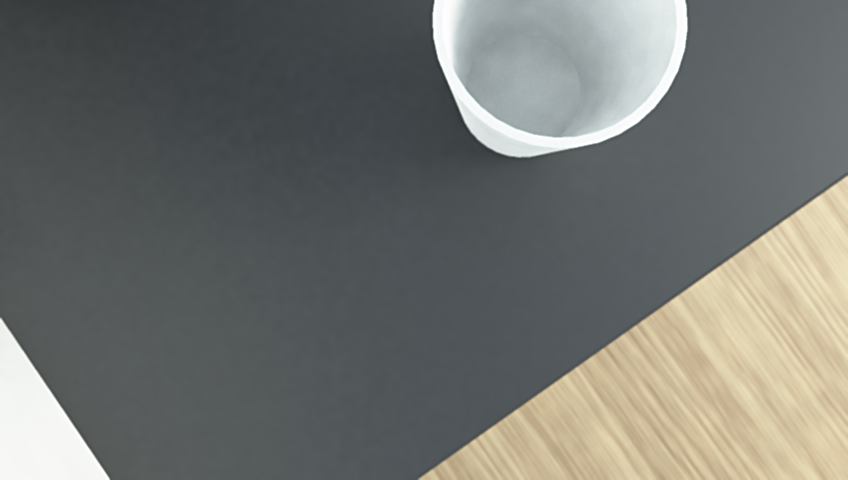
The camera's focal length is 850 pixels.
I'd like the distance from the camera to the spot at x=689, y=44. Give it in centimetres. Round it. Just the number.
38
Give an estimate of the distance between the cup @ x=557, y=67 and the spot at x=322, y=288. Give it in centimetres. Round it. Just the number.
14
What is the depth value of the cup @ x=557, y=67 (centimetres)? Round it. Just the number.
37
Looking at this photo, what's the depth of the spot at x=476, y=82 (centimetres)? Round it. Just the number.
37
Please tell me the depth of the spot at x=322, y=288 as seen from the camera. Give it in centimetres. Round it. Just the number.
37
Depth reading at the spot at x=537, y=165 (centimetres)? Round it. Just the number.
37
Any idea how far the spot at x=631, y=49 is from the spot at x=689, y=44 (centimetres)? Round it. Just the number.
8
